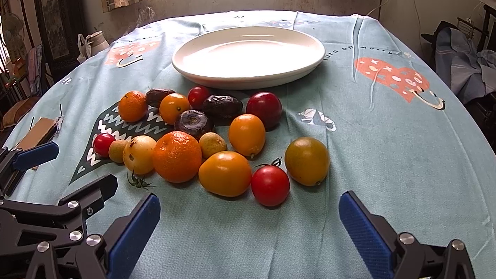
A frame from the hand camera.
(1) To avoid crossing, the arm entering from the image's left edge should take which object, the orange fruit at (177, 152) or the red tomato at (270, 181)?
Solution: The orange fruit.
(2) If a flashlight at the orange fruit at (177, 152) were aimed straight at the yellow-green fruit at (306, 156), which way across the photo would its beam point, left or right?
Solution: Right.
